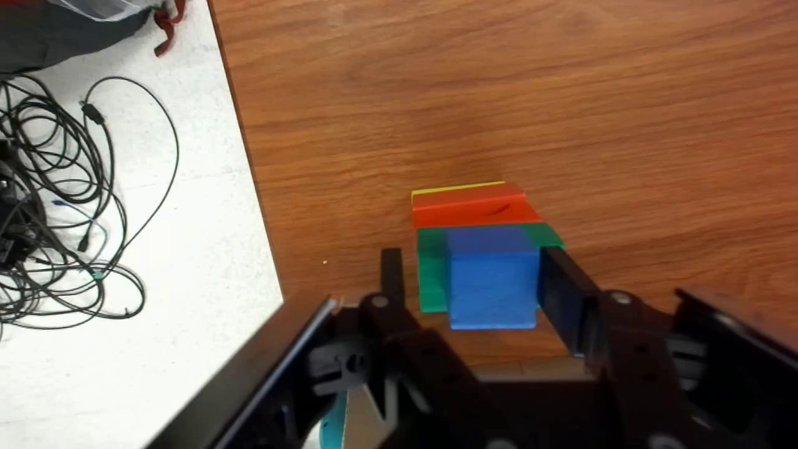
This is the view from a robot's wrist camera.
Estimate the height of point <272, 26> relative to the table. 0.000 meters
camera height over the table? 0.299 meters
